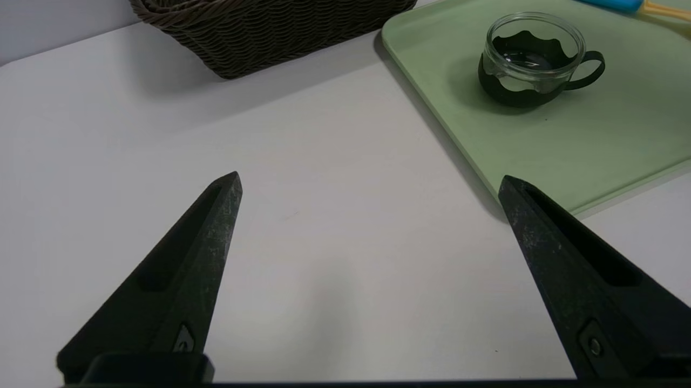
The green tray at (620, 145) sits 11.0 inches from the camera.
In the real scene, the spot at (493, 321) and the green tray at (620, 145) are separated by 7.3 inches, point to point.
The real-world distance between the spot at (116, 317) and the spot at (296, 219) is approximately 8.2 inches.
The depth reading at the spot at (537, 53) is 12.3 inches.
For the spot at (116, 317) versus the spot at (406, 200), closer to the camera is the spot at (116, 317).
